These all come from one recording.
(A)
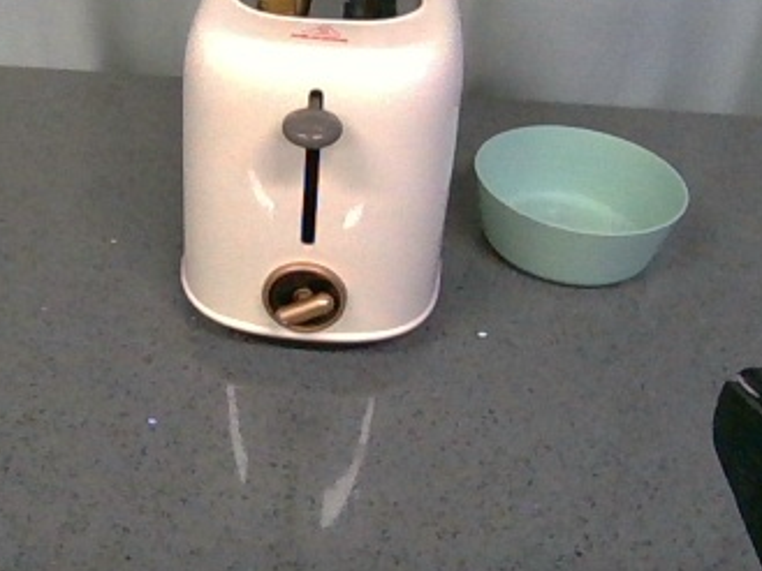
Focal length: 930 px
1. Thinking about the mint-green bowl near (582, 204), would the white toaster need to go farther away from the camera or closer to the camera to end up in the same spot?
farther
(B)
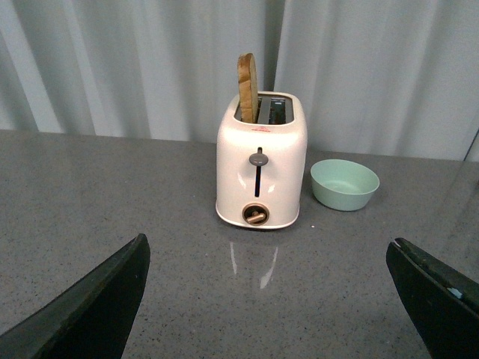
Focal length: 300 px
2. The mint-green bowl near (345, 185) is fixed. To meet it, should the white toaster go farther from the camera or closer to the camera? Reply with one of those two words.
farther
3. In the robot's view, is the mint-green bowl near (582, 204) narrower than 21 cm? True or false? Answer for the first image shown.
True.
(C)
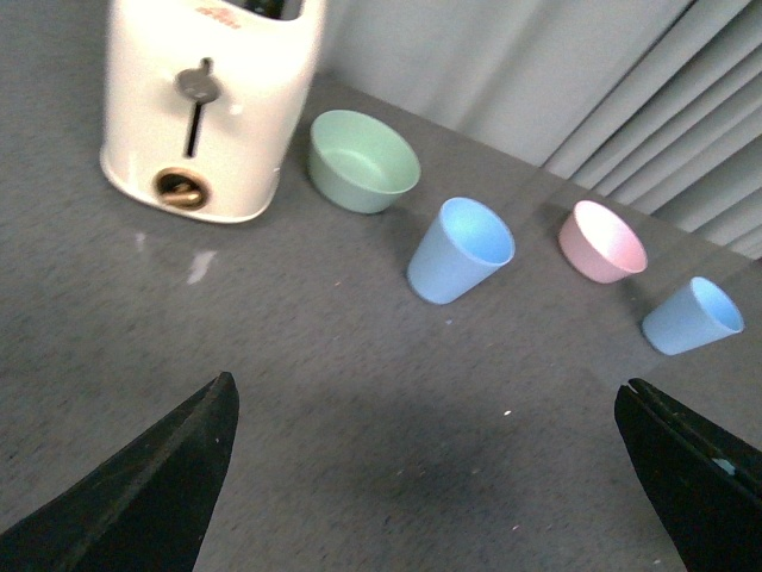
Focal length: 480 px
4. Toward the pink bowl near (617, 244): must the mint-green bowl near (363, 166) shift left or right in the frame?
right
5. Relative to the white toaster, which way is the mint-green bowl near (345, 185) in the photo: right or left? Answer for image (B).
right
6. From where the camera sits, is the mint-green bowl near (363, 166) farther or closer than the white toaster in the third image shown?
farther
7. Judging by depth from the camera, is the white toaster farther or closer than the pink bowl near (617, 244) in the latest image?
closer
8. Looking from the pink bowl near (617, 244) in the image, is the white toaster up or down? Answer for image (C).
up
